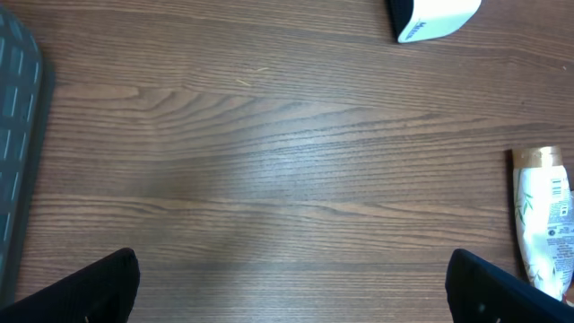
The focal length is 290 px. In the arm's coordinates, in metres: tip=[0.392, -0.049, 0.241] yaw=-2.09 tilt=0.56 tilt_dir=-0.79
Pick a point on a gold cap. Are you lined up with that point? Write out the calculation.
Gold cap: pixel (544, 156)
Spot straight below the gripper: (252, 208)
Error right in the picture ≈ 0.354 m
Error up in the picture ≈ 0.064 m
Picture right, in the arm's axes = (cos(yaw), sin(yaw)) = (cos(-2.09), sin(-2.09)) = (-0.496, -0.868)
Picture up, in the arm's axes = (-sin(yaw), cos(yaw)) = (0.868, -0.496)
Move = error right · picture right + error up · picture up = 0.354 · (-0.496, -0.868) + 0.064 · (0.868, -0.496) = (-0.120, -0.339) m
Target = tip + move = (0.392, -0.049) + (-0.120, -0.339) = (0.272, -0.388) m
Distance to move = √((-0.120)² + (-0.339)²) = 0.360 m
Lined up (within 0.02 m)? 0.360 ≥ 0.02, so no
